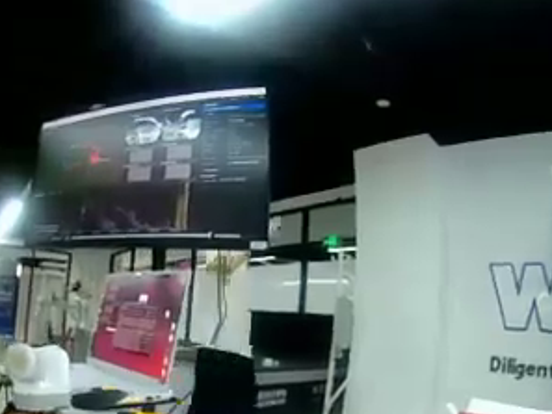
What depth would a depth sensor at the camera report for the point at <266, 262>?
Seen from the camera, the point at <266, 262> lies at a depth of 4.66 meters.
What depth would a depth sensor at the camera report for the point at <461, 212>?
Seen from the camera, the point at <461, 212> lies at a depth of 2.80 meters.
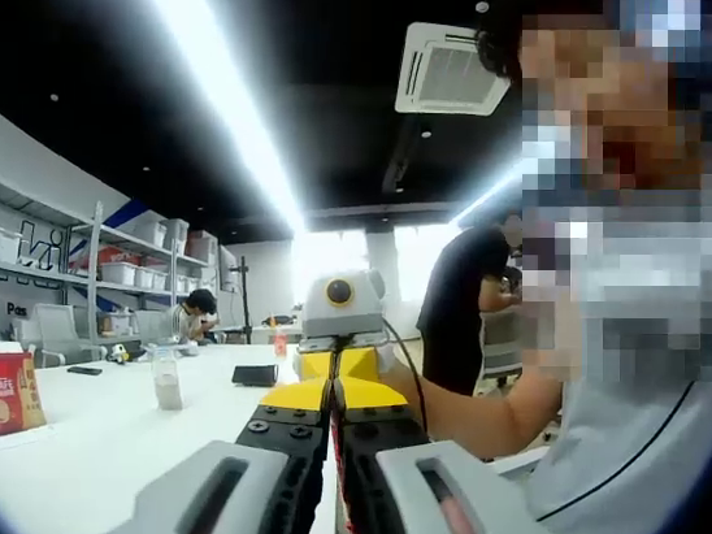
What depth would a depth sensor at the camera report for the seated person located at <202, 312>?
Seen from the camera, the seated person located at <202, 312> lies at a depth of 2.23 meters.
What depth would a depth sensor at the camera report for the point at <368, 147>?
Seen from the camera, the point at <368, 147> lies at a depth of 2.92 meters.
